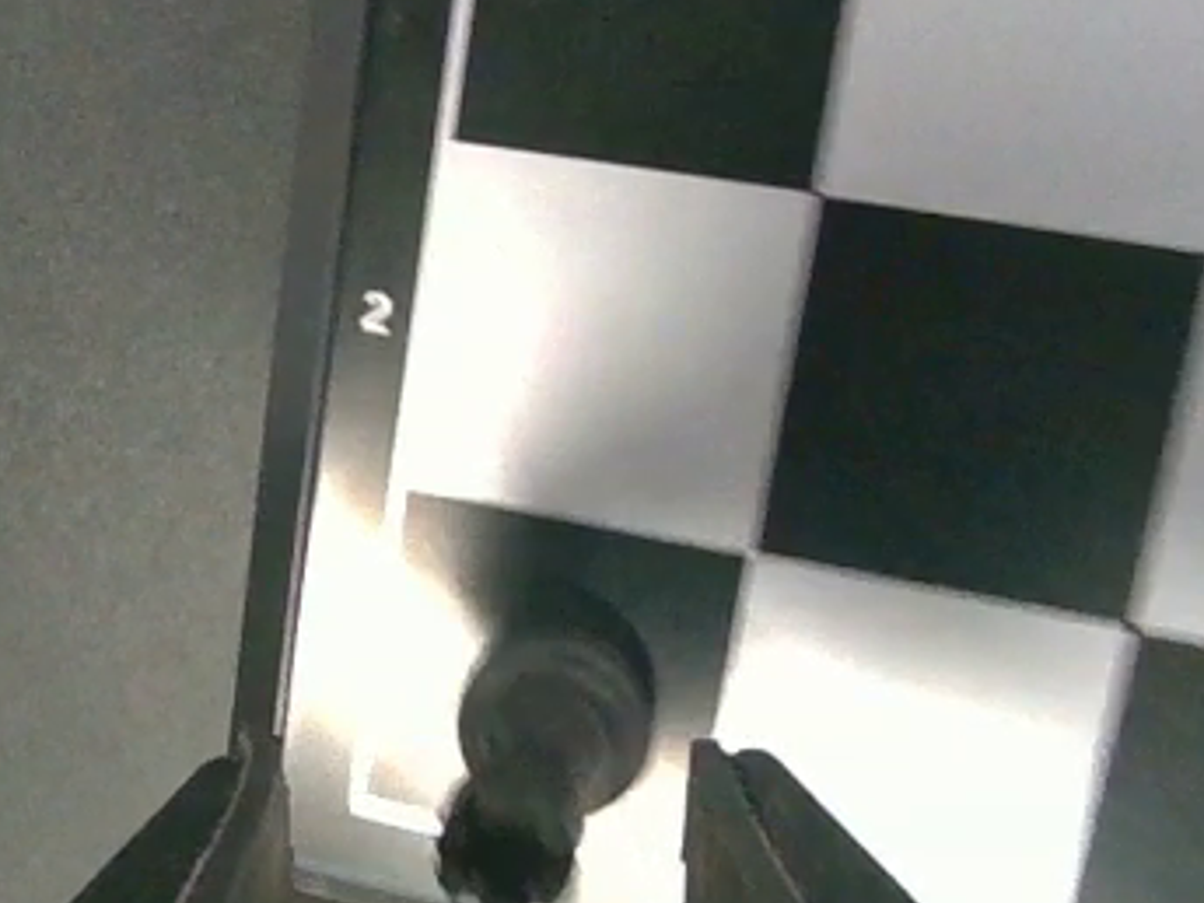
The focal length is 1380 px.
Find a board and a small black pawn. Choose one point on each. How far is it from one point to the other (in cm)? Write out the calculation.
Board: at (957, 29), depth ≈ 10.9 cm
Small black pawn: at (558, 708), depth ≈ 11.9 cm
Offset across the image ≈ 6.5 cm
Depth offset = 11.9 − 10.9 = 1.0 cm
Total distance = √(offset across the image² + depth offset²) = √(6.5² + 1.0²) = 6.6 cm
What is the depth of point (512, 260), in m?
0.120
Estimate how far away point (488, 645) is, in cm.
12.6
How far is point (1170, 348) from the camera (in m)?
0.109
